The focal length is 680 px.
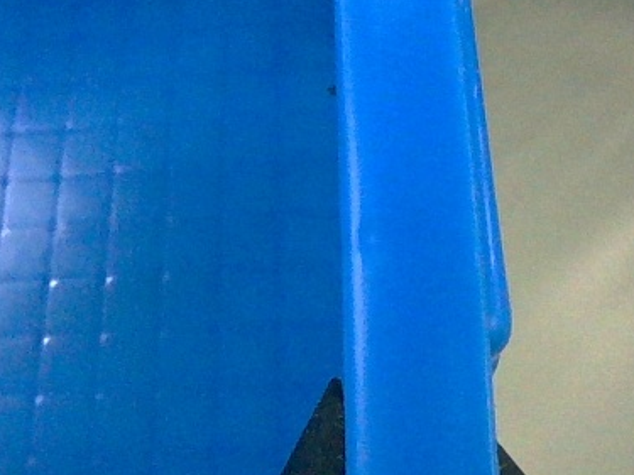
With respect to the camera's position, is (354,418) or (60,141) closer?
(354,418)

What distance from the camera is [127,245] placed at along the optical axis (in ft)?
0.820

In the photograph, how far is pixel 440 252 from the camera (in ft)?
0.242

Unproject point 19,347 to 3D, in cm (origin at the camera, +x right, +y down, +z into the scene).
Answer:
(-10.5, 3.9, 23.9)

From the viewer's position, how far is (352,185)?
7.7 centimetres

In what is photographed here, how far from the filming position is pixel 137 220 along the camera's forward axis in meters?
0.253

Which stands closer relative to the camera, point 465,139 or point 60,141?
point 465,139

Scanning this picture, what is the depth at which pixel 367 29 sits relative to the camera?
3.26 inches

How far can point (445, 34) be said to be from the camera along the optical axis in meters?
0.082

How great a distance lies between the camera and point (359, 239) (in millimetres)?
74

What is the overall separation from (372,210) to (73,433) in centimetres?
18.9

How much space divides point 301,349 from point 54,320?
0.089 metres

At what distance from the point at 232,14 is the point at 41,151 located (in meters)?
0.094

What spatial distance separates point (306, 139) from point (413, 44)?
17.6cm

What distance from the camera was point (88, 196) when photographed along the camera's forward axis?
258mm

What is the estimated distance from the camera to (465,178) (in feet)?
0.249

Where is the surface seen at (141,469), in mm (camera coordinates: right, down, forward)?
(-57, 76, 221)

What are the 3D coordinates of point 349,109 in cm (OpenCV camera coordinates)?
(0.4, -1.5, 8.0)

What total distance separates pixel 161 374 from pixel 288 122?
0.104 metres

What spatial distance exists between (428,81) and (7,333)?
21.0cm
